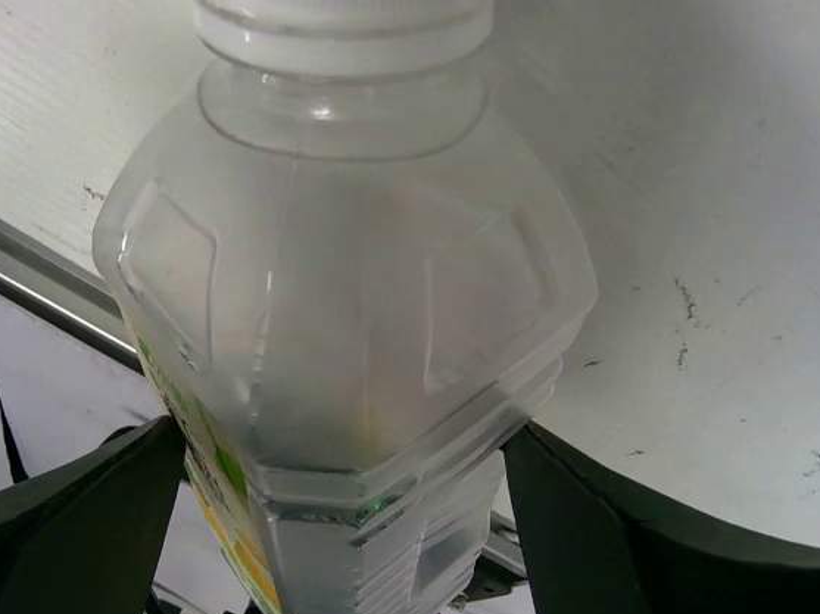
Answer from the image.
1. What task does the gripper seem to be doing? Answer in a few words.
Gripping a plastic bottle
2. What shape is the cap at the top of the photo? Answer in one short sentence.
The cap is round.
3. distance from fingertips to the larger pale-labelled bottle at 340,295? Answer in mm. Roughly is fine. Digits only.
55
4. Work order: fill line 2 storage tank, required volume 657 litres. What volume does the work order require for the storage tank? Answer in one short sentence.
The work order requires 657 litres.
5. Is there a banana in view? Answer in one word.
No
